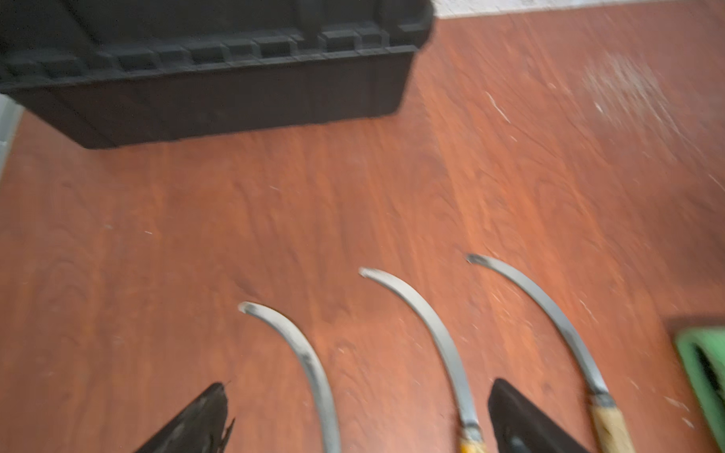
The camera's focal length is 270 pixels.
The spot at (72, 209) is it farther from camera than the spot at (604, 386)?
Yes.
So how far away from us is the spot at (477, 35) in this picture? Report lengths in metres. Number only.
0.437
Between the spot at (72, 209) and the spot at (578, 218), what's the distance? Report lengths in metres. Number only.
0.584
